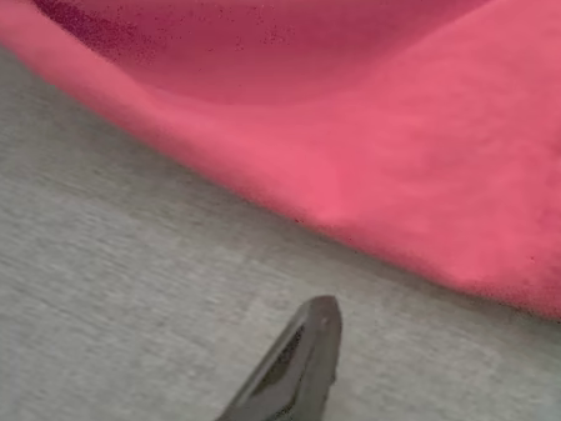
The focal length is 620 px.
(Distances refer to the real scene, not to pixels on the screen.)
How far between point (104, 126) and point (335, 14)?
2.51 inches

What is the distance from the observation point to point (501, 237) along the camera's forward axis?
0.340ft

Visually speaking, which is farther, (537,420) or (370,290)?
(370,290)

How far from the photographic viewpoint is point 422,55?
0.133 meters

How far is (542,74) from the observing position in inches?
4.33

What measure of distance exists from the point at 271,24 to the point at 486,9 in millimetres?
54

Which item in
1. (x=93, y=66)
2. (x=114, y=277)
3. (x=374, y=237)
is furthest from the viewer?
(x=93, y=66)

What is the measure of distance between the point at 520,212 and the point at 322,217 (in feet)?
0.126

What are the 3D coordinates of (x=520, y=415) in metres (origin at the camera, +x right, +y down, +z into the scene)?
(0.039, 0.034, 0.094)

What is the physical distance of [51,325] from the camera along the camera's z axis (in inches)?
5.25

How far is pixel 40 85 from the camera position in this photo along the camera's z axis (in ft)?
0.623

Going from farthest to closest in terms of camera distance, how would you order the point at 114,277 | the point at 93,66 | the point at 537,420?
1. the point at 93,66
2. the point at 114,277
3. the point at 537,420

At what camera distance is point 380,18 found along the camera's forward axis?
0.483 ft

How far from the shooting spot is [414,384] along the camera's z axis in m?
0.103

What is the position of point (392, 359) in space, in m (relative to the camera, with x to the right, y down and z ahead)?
(0.019, 0.026, 0.107)

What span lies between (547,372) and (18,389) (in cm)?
9.6

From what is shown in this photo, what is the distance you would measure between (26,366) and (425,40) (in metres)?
0.103

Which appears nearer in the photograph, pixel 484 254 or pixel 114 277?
pixel 484 254

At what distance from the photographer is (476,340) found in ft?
0.344

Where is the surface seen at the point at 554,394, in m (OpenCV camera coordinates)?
(0.045, 0.031, 0.094)

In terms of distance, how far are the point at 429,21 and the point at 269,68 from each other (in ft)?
0.134

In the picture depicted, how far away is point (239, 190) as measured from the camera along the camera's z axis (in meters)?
0.136
